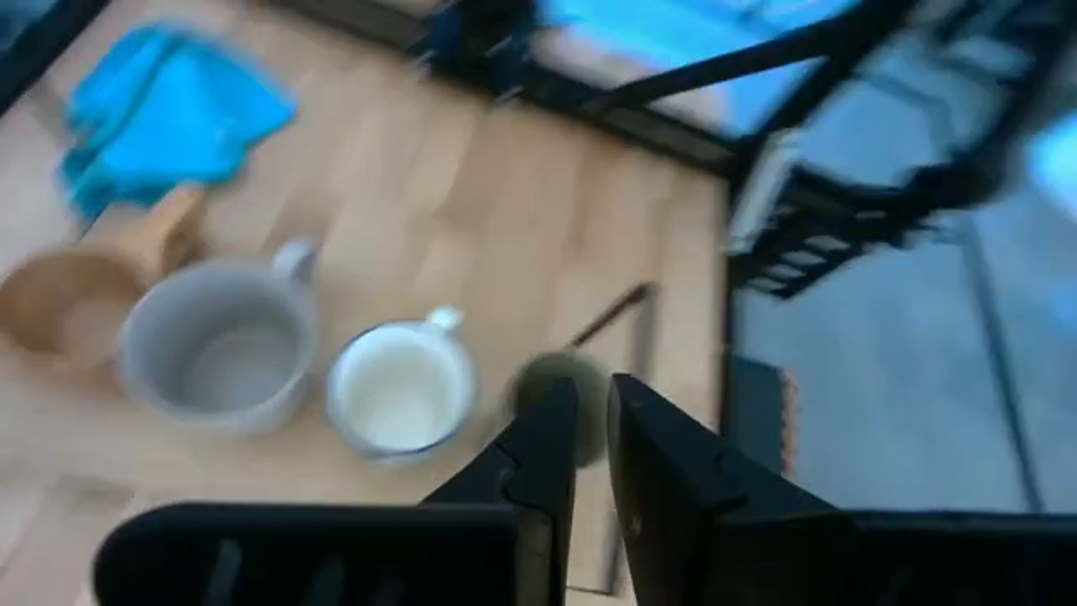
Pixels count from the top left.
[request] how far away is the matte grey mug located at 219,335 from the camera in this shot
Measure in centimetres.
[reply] 39.4 centimetres
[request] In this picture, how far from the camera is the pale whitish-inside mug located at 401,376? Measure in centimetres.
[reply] 35.2 centimetres
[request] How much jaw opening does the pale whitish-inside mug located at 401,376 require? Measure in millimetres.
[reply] 87 millimetres
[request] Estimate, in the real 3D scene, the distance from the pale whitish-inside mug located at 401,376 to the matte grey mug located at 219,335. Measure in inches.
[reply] 6.0 inches
